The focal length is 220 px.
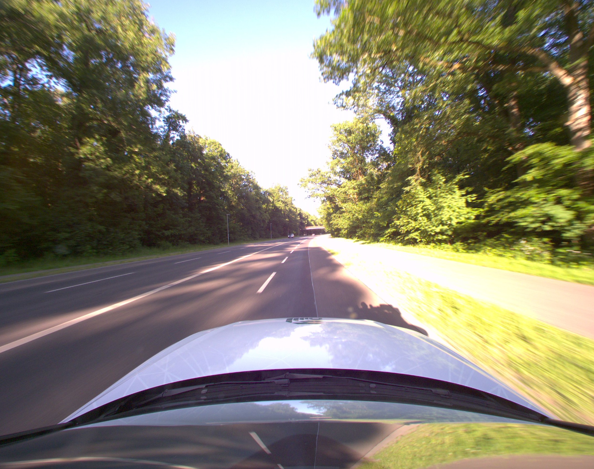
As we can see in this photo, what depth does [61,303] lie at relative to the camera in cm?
509

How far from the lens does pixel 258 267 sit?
1032 cm

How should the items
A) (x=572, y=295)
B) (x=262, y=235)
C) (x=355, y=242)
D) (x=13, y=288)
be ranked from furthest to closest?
(x=262, y=235) > (x=355, y=242) > (x=13, y=288) > (x=572, y=295)

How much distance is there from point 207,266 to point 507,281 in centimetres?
1161

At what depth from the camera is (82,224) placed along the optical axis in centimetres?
1597

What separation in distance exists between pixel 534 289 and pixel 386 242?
18.7 metres

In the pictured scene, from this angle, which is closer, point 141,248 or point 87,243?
point 87,243

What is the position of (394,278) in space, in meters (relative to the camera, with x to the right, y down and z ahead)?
(2.91, 1.41, 6.96)

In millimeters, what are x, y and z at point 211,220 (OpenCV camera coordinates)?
(-15320, -2113, 38020)

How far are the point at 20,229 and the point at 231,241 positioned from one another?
3288 centimetres

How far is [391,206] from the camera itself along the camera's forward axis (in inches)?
954

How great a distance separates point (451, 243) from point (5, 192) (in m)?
26.3

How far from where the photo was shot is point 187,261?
13.4 meters

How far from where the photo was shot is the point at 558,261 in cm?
768

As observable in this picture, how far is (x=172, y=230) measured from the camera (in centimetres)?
2706

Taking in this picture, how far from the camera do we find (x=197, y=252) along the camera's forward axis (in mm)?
19940

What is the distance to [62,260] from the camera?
1445 cm

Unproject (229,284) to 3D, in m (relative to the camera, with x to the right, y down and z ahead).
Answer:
(-2.20, 1.57, 6.84)

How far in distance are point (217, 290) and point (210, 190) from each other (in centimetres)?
3600

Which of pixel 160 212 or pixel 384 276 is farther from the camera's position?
pixel 160 212

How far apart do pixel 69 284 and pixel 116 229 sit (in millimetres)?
14217

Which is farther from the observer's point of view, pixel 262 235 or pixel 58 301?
pixel 262 235

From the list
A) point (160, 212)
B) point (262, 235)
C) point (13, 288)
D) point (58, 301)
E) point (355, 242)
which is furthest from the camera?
point (262, 235)
